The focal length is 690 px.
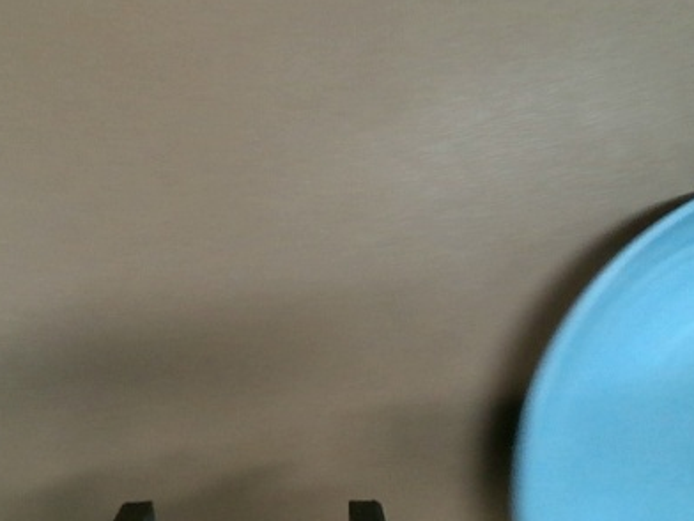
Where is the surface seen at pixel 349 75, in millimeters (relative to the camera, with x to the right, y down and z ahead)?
(0, -60, 227)

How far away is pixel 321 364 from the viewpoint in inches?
8.99

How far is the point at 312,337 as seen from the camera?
0.23 metres

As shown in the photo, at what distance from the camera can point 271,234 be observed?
0.23m

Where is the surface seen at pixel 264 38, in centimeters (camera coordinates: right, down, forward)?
(-2.7, -7.3, 22.5)

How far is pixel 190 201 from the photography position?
0.741ft

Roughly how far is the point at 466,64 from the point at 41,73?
141mm

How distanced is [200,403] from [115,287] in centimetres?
4.8

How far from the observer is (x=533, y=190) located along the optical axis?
0.23 meters

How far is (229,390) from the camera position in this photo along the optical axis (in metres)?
0.23

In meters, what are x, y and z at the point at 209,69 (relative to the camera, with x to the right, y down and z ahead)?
(-0.045, -0.063, 0.225)

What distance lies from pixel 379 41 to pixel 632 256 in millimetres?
103

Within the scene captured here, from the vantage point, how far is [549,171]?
9.03 inches

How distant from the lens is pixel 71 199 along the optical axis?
224 mm

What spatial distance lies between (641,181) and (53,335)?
202 millimetres

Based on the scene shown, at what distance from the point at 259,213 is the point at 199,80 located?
4.8cm

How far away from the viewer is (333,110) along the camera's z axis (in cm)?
22.7

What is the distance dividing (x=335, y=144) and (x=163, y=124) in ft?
0.19
